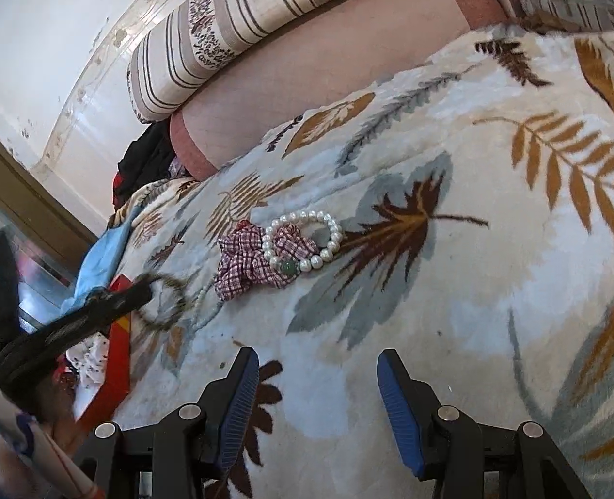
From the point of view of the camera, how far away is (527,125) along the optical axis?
0.566 ft

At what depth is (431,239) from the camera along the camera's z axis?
172mm

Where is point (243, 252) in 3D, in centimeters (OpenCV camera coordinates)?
(-5.4, 0.2, 24.7)

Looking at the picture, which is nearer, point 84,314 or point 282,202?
point 84,314

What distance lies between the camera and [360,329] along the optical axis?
6.28 inches

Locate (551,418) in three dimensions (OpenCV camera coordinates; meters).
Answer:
(0.094, 0.062, 0.070)

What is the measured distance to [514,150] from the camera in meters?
0.17

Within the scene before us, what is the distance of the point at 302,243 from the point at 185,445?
0.18 metres

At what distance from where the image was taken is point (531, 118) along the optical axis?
175 millimetres

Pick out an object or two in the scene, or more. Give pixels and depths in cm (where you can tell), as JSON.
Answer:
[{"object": "pearl bracelet", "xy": [304, 245]}, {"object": "white wall", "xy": [31, 40]}, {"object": "leopard-print scrunchie", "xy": [166, 301], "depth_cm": 32.7}]

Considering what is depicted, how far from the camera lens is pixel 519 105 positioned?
0.19 metres

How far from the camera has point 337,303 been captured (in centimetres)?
18.3

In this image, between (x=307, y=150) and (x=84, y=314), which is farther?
(x=307, y=150)

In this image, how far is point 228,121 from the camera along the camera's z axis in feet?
1.92

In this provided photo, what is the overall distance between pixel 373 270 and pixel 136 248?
59.0 cm

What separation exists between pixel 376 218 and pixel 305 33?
45.3cm

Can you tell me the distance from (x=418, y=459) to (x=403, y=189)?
0.19 m

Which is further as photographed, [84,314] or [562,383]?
[84,314]
